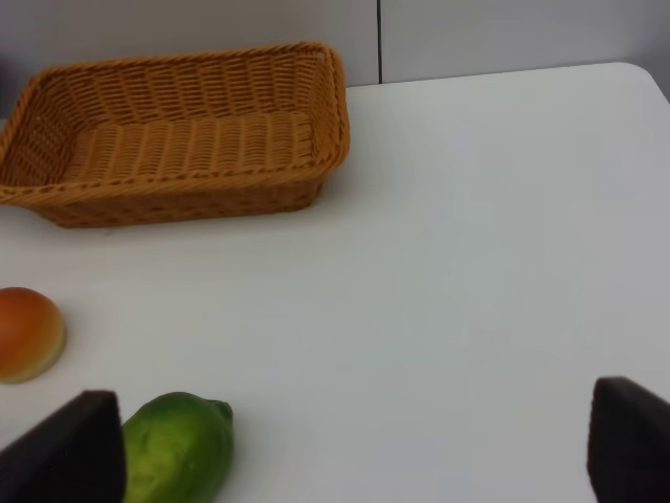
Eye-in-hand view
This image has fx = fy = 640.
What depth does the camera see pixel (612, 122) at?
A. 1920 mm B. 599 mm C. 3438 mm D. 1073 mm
B. 599 mm

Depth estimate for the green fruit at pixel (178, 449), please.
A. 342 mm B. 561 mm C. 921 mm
A. 342 mm

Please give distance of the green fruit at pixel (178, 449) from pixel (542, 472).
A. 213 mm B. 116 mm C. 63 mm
A. 213 mm

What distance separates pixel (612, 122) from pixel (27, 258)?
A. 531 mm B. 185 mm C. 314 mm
A. 531 mm

